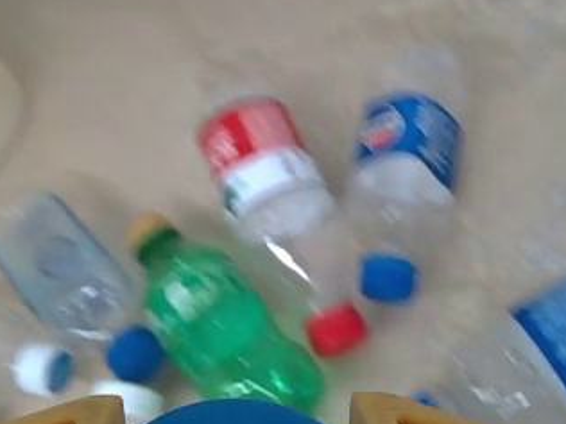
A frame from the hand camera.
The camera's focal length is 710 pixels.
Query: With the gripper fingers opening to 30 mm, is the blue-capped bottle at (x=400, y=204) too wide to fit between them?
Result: Yep
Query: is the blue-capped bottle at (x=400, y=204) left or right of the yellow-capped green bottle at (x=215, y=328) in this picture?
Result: right
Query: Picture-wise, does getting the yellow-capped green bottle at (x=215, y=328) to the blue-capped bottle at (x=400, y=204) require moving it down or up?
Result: up
